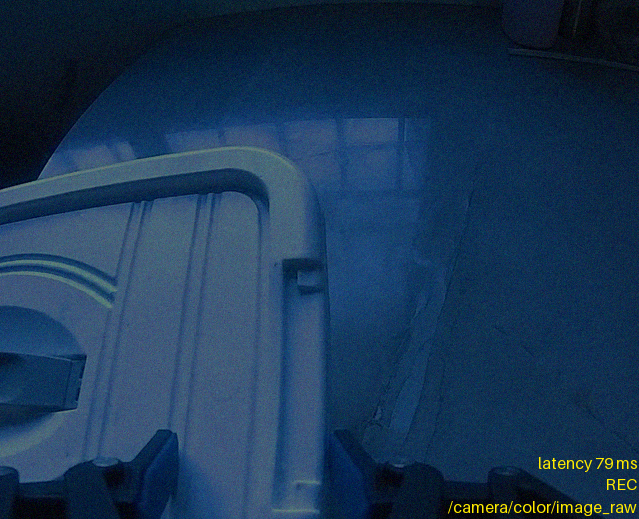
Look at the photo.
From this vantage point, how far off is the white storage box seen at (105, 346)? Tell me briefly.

Estimated at 181 millimetres.

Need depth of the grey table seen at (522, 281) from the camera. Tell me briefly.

386 millimetres.

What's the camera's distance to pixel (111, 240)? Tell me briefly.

213 millimetres from the camera.

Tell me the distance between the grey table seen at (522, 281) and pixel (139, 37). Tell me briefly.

708 millimetres or so.

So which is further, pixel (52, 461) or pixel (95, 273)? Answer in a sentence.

Pixel (95, 273) is more distant.

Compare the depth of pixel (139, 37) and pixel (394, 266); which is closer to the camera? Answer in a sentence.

That's pixel (394, 266).

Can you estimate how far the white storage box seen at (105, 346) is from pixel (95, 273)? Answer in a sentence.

It comes to 40 millimetres.

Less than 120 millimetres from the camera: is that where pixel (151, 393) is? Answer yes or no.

No.

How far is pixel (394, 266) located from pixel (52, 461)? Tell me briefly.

Straight line: 310 millimetres.

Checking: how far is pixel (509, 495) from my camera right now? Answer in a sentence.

It's roughly 76 millimetres from the lens.

